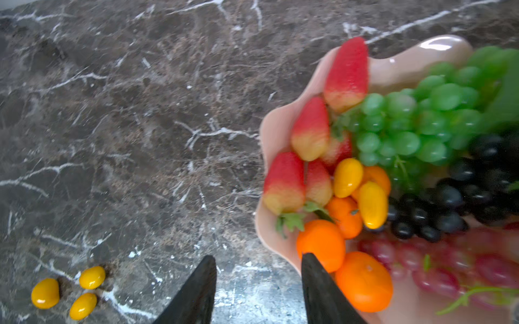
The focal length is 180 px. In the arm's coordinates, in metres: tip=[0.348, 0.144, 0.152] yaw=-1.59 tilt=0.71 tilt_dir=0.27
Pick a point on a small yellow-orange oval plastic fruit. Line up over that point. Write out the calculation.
Small yellow-orange oval plastic fruit: at (46, 290)
Spot straight below the gripper: (277, 236)
Gap right in the picture ≈ -0.352 m
Gap up in the picture ≈ -0.091 m
Picture right, in the arm's axes = (cos(yaw), sin(yaw)) = (cos(-1.59), sin(-1.59)) = (-0.019, -1.000)
Picture up, in the arm's axes = (-sin(yaw), cos(yaw)) = (1.000, -0.019)
Move = gap right × picture right + gap up × picture up = -0.352 × (-0.019, -1.000) + (-0.091) × (1.000, -0.019) = (-0.084, 0.354) m
New position = tip + move = (0.348, 0.144) + (-0.084, 0.354) = (0.264, 0.498) m
Length of the move = √((-0.084)² + 0.354²) = 0.364 m
Lined up before the move (within 0.02 m)? 0.364 ≥ 0.02, so no
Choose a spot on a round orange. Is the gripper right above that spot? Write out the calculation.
Round orange: at (321, 240)
Spot straight below the gripper: (277, 236)
Gap right in the picture ≈ 0.039 m
Gap up in the picture ≈ -0.001 m
Picture right, in the arm's axes = (cos(yaw), sin(yaw)) = (cos(-1.59), sin(-1.59)) = (-0.019, -1.000)
Picture up, in the arm's axes = (-sin(yaw), cos(yaw)) = (1.000, -0.019)
Move = gap right × picture right + gap up × picture up = 0.039 × (-0.019, -1.000) + (-0.001) × (1.000, -0.019) = (-0.002, -0.039) m
New position = tip + move = (0.348, 0.144) + (-0.002, -0.039) = (0.346, 0.105) m
Length of the move = √((-0.002)² + (-0.039)²) = 0.039 m
Lined up (within 0.02 m)? 0.039 ≥ 0.02, so no
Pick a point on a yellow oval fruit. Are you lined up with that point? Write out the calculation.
Yellow oval fruit: at (348, 171)
Spot straight below the gripper: (277, 236)
Gap right in the picture ≈ 0.069 m
Gap up in the picture ≈ 0.055 m
Picture right, in the arm's axes = (cos(yaw), sin(yaw)) = (cos(-1.59), sin(-1.59)) = (-0.019, -1.000)
Picture up, in the arm's axes = (-sin(yaw), cos(yaw)) = (1.000, -0.019)
Move = gap right × picture right + gap up × picture up = 0.069 × (-0.019, -1.000) + 0.055 × (1.000, -0.019) = (0.054, -0.070) m
New position = tip + move = (0.348, 0.144) + (0.054, -0.070) = (0.402, 0.074) m
Length of the move = √(0.054² + (-0.070)²) = 0.088 m
Lined up (within 0.02 m)? 0.088 ≥ 0.02, so no
